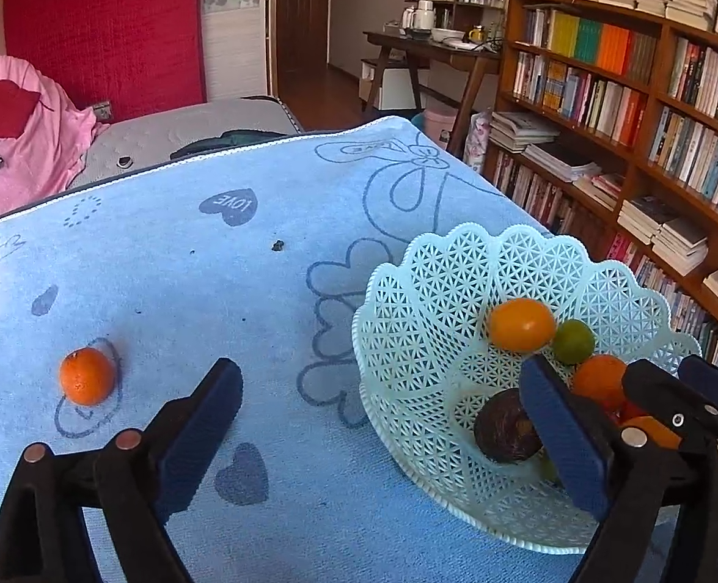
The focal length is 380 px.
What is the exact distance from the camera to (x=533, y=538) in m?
0.105

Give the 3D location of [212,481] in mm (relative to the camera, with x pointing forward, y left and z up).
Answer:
(176, 80, -105)

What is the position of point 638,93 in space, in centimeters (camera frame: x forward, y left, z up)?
(91.1, -98.3, 67.6)

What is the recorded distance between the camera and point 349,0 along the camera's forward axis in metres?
3.517

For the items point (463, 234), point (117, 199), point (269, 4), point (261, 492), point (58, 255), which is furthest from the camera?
point (269, 4)

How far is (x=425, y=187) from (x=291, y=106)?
3.182 metres

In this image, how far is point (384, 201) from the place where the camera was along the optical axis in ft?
1.210

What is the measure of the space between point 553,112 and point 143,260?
1.578m

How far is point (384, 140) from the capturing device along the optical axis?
48.7 cm

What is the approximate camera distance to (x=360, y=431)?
202 millimetres

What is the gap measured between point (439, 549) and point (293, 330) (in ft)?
0.547

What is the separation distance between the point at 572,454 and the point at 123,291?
0.321 m

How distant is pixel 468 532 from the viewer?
15.7 cm

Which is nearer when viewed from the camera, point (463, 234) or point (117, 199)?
point (463, 234)

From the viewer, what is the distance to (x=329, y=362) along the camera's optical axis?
0.776ft

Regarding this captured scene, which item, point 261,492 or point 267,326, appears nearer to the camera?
point 261,492

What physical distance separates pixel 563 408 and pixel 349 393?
0.151m

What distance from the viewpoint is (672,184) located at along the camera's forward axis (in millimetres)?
864

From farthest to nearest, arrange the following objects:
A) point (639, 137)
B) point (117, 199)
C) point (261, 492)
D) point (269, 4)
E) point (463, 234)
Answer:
point (269, 4) → point (639, 137) → point (117, 199) → point (463, 234) → point (261, 492)

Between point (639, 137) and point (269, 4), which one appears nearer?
point (639, 137)

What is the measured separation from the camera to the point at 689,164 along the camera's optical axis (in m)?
0.817

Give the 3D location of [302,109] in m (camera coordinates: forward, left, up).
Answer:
(3.031, 0.517, 1.599)

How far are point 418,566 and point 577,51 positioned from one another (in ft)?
5.511
